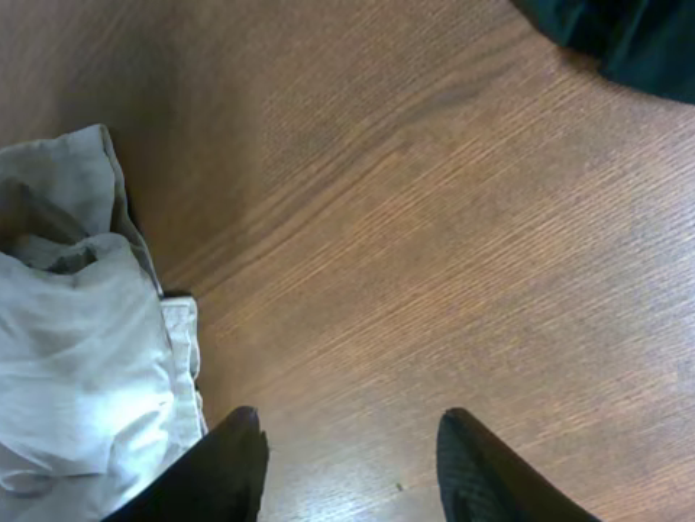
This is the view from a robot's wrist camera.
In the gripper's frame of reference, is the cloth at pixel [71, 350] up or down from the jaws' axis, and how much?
0.096 m down
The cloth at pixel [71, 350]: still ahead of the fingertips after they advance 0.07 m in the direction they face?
yes
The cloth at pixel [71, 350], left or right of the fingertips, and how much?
0.169 m to the left
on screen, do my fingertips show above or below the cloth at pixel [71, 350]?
below
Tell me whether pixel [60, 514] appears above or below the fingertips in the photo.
below
